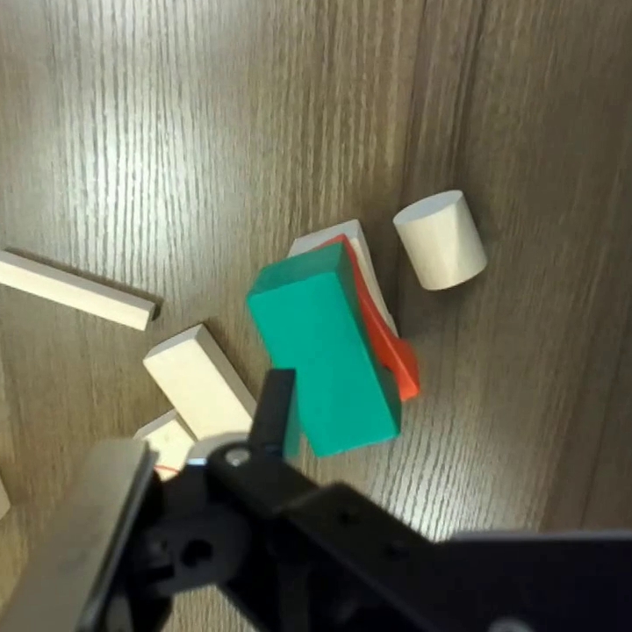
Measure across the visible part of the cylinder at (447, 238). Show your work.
Real size ≈ 2.8 cm
Endpoints: (408, 255), (475, 227)
Size in pixels = √((475 − 408)² + (255 − 227)²) = 73 px
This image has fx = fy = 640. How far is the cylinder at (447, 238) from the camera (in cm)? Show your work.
Distance = focal length × real size ÷ size in pixels = 640 × 2.8 ÷ 73 = 24.5 cm
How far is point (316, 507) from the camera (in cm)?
9.2
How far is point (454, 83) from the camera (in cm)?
25.3
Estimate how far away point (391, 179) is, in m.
0.27
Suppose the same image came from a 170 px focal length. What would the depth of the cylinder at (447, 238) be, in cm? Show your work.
Distance = focal length × real size ÷ size in pixels = 170 × 2.8 ÷ 73 = 6.5 cm
